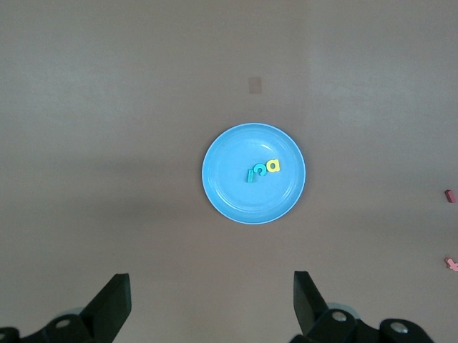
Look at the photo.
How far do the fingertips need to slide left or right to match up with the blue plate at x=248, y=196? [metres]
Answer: About 0.045m to the right.
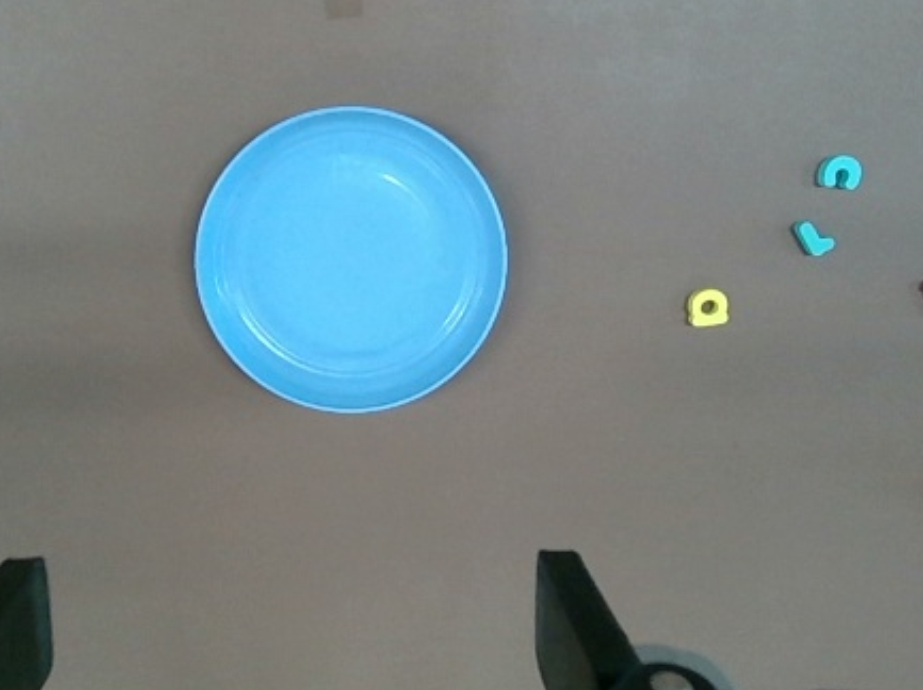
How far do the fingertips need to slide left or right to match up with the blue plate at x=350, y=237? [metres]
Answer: About 0.010m to the right.
